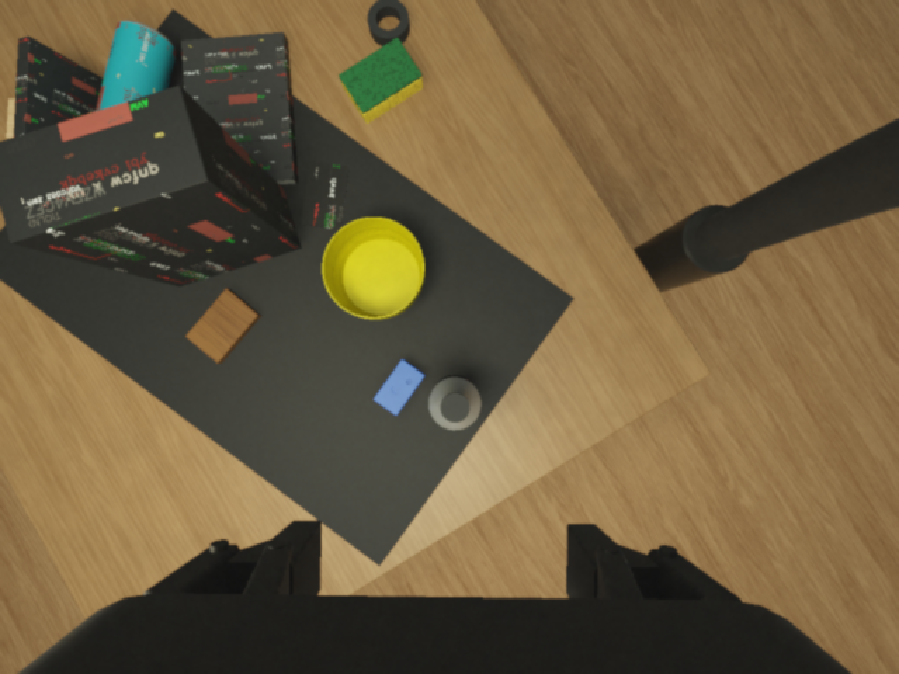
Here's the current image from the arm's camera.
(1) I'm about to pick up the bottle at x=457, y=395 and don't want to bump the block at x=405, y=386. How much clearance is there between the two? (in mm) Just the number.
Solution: 18
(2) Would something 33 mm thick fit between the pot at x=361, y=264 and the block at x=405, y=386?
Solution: yes
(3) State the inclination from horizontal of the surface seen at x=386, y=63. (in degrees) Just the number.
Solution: 0
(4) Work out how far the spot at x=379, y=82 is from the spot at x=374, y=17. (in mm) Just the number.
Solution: 97
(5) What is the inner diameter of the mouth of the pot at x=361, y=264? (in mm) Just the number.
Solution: 118
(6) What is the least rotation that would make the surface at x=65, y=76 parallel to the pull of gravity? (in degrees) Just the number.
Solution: 16
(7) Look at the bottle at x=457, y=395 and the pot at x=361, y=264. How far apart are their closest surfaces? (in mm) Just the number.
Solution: 96
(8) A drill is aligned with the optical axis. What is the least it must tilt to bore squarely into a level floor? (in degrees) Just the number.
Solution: 3
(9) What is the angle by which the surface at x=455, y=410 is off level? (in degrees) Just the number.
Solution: 0
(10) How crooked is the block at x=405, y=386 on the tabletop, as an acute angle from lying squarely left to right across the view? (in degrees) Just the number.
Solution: 55
